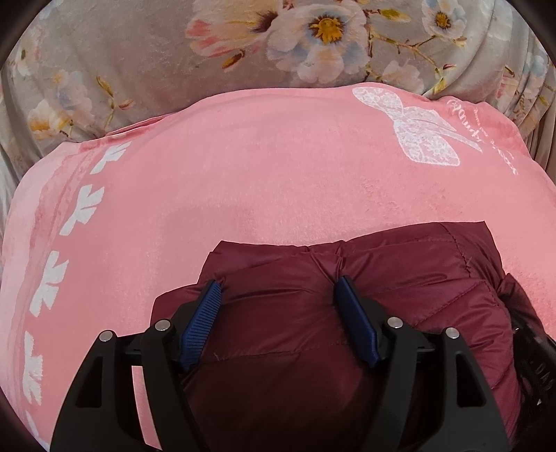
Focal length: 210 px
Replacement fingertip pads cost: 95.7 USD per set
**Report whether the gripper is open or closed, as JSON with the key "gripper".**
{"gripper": "open"}

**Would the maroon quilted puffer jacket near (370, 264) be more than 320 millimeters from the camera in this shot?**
no

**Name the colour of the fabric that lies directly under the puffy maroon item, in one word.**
Pink

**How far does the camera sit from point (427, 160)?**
About 225 millimeters.

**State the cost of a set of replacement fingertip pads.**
95.7 USD per set

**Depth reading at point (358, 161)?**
Roughly 228 millimeters.

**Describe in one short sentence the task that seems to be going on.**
The gripper seems to be reaching for a puffy maroon garment to pick it up or fold it.

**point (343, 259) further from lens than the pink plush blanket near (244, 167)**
no

